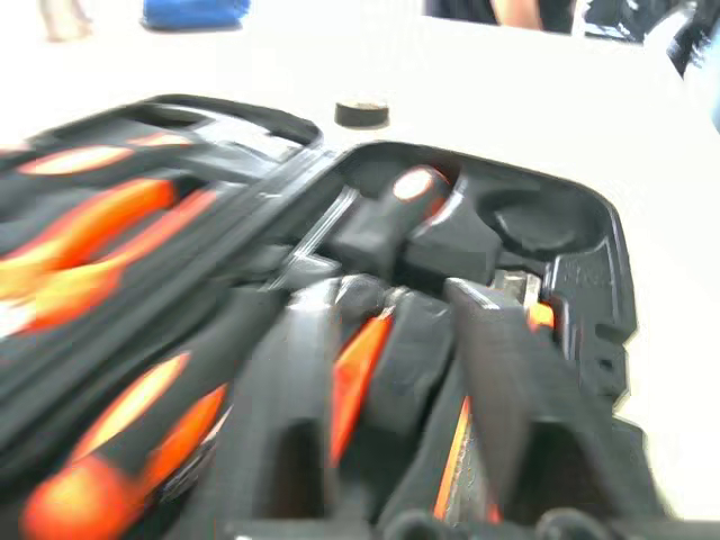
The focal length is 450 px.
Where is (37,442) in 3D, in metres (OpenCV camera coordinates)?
(-0.082, 0.044, 0.112)

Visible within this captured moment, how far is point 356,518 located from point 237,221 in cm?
12.3

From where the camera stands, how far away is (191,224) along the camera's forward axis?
181mm

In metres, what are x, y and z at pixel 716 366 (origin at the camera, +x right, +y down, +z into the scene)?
(0.134, 0.035, 0.165)

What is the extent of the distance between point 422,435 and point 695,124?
407 millimetres

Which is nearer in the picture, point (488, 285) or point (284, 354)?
point (284, 354)

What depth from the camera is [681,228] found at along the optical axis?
9.52 inches

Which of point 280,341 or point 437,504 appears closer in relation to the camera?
point 280,341

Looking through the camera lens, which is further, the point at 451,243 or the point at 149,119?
the point at 149,119

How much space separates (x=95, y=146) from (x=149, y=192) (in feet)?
0.195

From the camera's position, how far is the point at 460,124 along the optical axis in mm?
351

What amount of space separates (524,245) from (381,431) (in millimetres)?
114

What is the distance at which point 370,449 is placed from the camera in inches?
4.83

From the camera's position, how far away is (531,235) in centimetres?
20.5

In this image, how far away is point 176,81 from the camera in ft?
1.350

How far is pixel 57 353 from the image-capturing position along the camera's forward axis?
12.6 centimetres

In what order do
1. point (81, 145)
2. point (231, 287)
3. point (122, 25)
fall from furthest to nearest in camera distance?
point (122, 25) → point (81, 145) → point (231, 287)

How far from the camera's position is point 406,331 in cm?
14.7

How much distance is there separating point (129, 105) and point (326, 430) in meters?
0.293

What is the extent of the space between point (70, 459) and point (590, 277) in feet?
0.585

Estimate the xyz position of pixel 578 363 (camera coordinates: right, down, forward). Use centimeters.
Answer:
(6.6, 2.8, 13.2)

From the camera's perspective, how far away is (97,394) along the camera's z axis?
0.125 m

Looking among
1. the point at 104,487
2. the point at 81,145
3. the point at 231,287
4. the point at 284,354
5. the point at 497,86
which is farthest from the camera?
the point at 497,86
